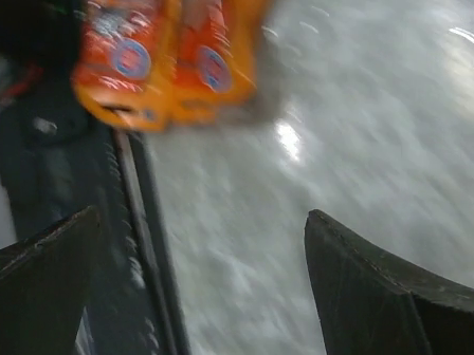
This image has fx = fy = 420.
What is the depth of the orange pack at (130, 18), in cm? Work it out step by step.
Real span: about 6.2 cm
Edges: (87, 14), (176, 24)
Span in the image = sqrt((176 - 87)^2 + (24 - 14)^2) = 90 px
Depth = focal length * real span / span in the image = 420 * 6.2 / 90 = 28.9 cm
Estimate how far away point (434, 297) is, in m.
0.07
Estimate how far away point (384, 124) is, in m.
0.23
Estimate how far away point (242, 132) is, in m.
0.27
